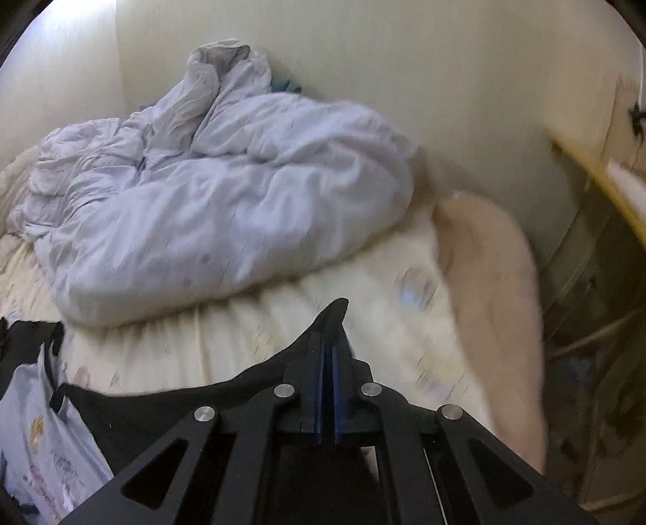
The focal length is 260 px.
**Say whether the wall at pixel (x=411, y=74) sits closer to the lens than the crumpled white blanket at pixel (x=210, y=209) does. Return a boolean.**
False

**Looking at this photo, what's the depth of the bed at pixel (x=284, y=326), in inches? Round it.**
10in

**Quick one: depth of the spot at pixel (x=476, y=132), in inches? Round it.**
18in

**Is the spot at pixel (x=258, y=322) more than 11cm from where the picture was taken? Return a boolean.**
True

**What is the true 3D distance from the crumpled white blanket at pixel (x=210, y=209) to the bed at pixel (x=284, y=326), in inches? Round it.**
6in

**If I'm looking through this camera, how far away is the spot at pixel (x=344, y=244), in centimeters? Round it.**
31cm

